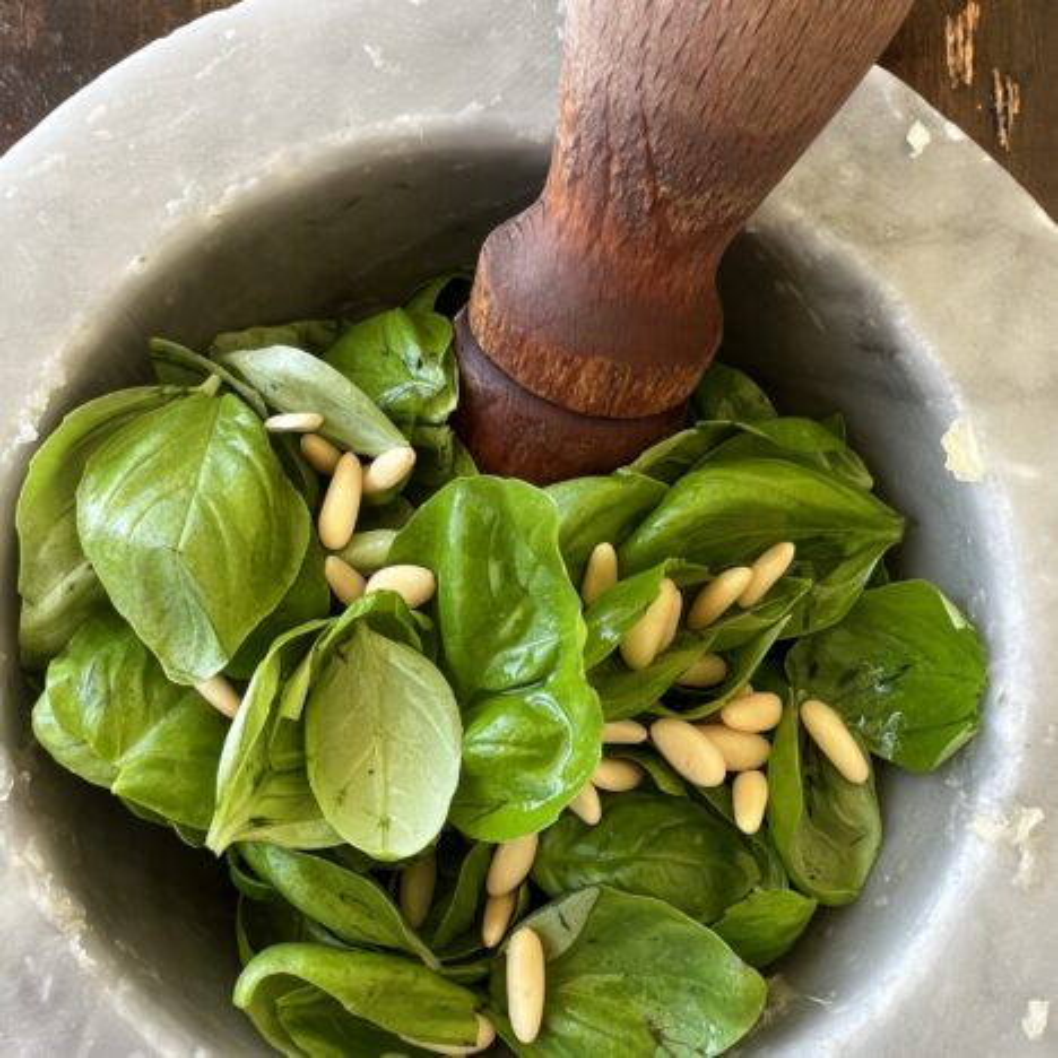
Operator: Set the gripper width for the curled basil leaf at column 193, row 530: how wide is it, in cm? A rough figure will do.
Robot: 3 centimeters.
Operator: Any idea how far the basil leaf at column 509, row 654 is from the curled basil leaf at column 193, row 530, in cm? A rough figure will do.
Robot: 4 centimeters.
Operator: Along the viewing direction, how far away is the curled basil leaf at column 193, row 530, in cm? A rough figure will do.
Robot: 28 centimeters.
